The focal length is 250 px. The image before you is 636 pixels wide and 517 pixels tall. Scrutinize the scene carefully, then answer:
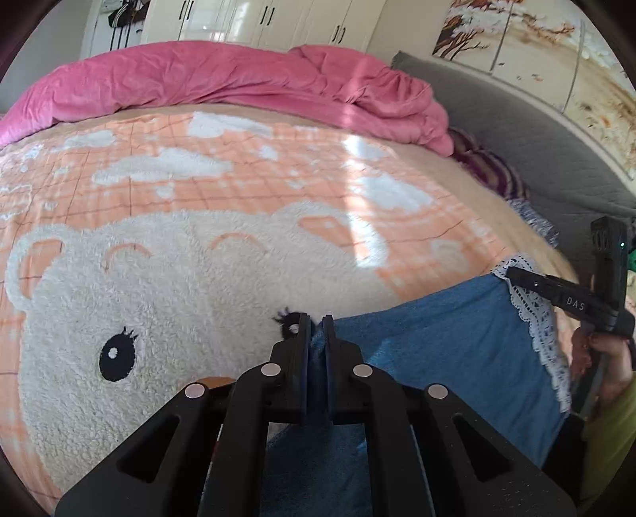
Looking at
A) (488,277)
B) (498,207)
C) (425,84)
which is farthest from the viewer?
(425,84)

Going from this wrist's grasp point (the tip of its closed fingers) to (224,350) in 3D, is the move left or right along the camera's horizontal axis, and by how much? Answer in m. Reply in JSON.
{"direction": "left", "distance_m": 0.052}

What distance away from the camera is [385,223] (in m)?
0.276

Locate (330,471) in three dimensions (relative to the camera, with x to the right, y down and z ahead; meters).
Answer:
(0.007, 0.092, 0.077)

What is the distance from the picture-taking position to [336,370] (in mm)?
78

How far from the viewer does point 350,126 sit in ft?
2.040

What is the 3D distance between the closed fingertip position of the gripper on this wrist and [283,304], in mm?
38

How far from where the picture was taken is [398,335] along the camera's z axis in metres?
0.137

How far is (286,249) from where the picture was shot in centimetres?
19.7

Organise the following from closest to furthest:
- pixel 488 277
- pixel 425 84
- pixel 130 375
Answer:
1. pixel 130 375
2. pixel 488 277
3. pixel 425 84

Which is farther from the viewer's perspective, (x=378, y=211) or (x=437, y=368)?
(x=378, y=211)

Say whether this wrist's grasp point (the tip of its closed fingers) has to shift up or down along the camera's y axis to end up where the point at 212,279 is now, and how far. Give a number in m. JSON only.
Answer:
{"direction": "up", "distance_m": 0.023}

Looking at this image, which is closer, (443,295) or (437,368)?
(437,368)

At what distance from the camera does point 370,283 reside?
198mm

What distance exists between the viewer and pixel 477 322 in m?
0.163

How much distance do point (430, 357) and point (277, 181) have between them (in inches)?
9.12

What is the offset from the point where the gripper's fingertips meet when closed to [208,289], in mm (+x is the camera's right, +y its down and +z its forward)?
(-71, -16, 20)

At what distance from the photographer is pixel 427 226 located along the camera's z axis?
0.313 metres

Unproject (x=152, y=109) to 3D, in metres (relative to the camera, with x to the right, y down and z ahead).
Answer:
(-0.405, -0.378, 0.416)

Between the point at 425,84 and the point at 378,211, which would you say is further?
the point at 425,84

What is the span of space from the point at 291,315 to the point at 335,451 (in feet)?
0.299

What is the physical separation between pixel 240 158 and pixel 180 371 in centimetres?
25.8

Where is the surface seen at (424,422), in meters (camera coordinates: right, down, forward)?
(0.033, 0.048, 0.056)

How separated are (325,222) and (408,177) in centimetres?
28.4

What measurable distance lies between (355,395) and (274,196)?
0.215m

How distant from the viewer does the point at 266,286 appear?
168 mm

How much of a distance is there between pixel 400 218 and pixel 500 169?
94.6cm
